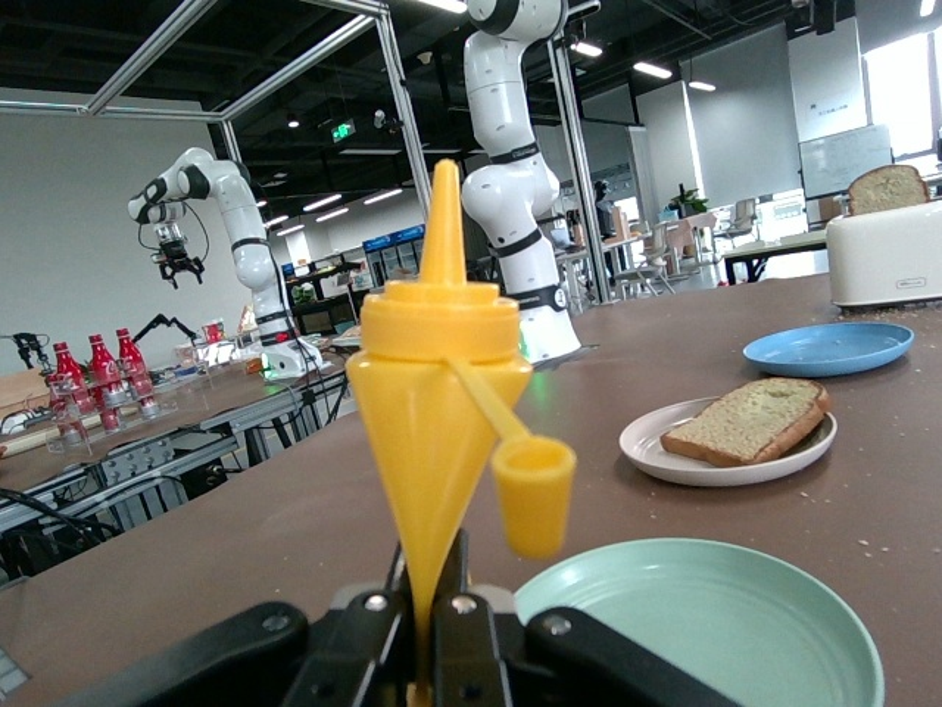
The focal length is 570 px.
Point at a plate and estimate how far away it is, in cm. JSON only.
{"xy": [738, 617], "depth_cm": 33.1}
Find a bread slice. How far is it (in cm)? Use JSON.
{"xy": [767, 416], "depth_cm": 54.5}
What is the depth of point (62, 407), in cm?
133.0
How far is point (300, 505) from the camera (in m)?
0.685
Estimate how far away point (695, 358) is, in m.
0.928
